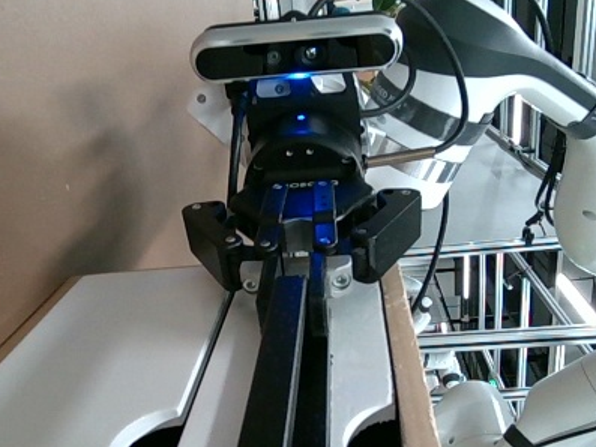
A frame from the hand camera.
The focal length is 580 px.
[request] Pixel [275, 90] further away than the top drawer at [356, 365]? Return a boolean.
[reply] True
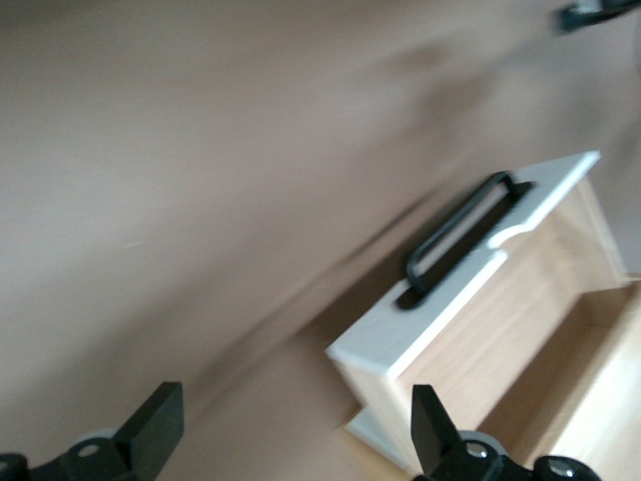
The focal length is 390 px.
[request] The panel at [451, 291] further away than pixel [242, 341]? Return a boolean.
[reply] False
